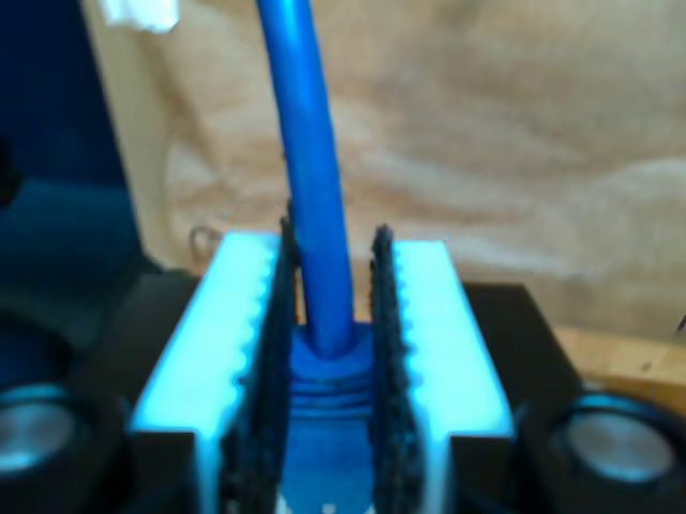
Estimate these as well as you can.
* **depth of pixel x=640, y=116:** 15in
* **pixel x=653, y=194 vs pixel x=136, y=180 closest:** Pixel x=653, y=194
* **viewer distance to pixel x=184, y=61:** 17in
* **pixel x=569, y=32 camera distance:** 14in
